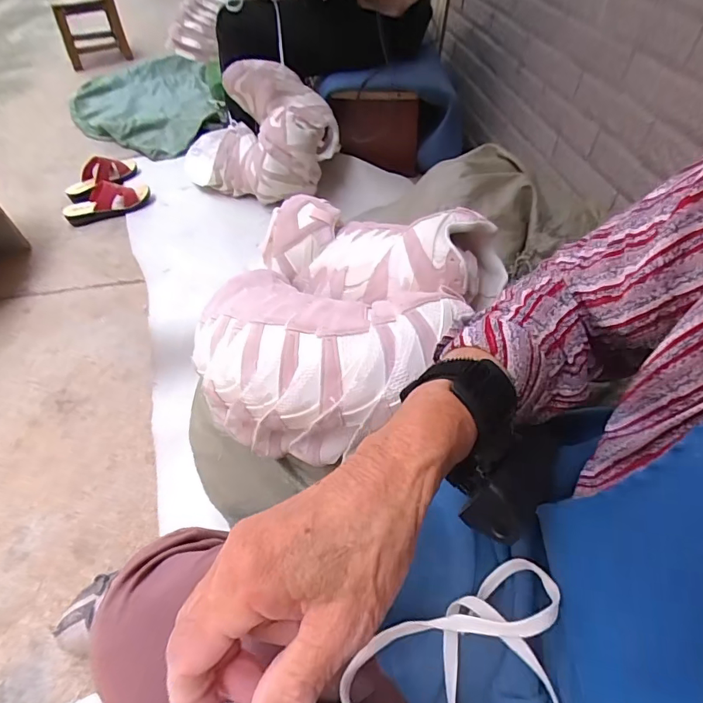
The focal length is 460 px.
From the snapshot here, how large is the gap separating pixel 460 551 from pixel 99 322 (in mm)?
1024

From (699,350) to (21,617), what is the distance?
0.850 m

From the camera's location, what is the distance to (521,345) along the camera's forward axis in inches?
10.31

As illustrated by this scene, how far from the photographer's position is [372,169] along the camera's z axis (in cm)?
149.5

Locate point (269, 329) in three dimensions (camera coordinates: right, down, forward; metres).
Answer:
(-0.078, -0.021, 0.442)

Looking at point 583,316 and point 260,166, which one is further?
point 260,166

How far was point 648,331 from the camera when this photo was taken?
0.807 ft

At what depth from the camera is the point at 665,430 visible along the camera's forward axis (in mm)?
234

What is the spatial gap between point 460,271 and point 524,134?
3.177ft

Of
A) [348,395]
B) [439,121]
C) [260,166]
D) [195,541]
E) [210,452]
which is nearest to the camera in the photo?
[195,541]

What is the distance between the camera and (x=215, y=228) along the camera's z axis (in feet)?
4.378

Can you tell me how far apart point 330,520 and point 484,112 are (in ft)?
4.998

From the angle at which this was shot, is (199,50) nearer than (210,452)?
No

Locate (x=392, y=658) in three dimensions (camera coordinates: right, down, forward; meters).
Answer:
(0.024, 0.177, 0.268)

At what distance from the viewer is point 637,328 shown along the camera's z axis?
0.250m

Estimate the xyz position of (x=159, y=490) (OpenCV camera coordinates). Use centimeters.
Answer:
(-32.3, 23.4, 77.9)

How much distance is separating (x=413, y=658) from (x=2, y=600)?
0.695 m

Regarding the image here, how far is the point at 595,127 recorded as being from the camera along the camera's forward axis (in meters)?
0.921

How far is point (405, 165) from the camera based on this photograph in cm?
150.1

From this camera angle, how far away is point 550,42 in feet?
3.528

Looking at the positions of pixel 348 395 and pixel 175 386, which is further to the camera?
pixel 175 386

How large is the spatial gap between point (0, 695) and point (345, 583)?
0.699m

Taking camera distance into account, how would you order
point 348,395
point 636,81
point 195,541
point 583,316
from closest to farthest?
point 583,316 < point 195,541 < point 348,395 < point 636,81
